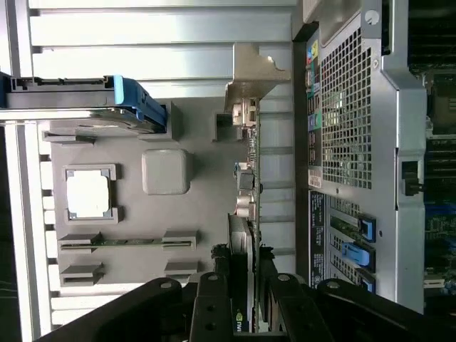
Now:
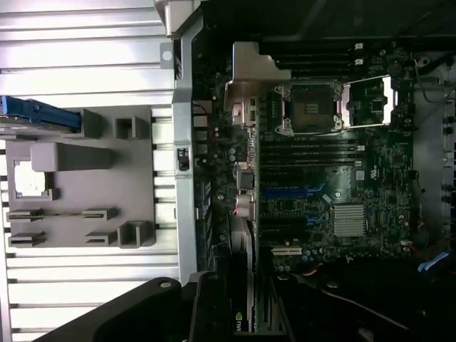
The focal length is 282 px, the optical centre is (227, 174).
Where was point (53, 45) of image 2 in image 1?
[116, 15]
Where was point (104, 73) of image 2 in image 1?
[185, 54]
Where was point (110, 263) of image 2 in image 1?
hidden
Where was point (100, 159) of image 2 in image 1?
[190, 168]
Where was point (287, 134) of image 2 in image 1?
[427, 136]
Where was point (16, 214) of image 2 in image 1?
[72, 242]
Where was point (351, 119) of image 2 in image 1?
out of view
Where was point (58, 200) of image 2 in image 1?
[122, 222]
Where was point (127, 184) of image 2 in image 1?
[215, 200]
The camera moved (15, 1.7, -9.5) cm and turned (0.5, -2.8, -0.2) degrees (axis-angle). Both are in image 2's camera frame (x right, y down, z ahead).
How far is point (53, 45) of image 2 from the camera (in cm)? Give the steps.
Same point in image 1: (116, 15)
Lens distortion: small
Corrected for the turn = (116, 15) rotated by (-0.5, 2.8, 0.2) degrees = (133, 21)
Parallax in x = 133 - 53 = 80 px
Pixels from centre = 133 - 227 = -94 px
Depth = (focal length × move right - pixels from centre × move ahead) / parallax = (282 × 15 - (-94) × (-9.5)) / 80 = (4230 - 893) / 80 = 3337 / 80 = 41.7 cm
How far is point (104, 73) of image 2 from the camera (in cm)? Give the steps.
Same point in image 1: (185, 54)
Lens distortion: small
Corrected for the turn = (185, 54) rotated by (-0.5, 2.8, 0.2) degrees = (200, 57)
Parallax in x = 200 - 104 = 96 px
Pixels from centre = 200 - 227 = -27 px
Depth = (focal length × move right - pixels from centre × move ahead) / parallax = (282 × 15 - (-27) × (-9.5)) / 96 = (4230 - 256.5) / 96 = 3973.5 / 96 = 41.4 cm
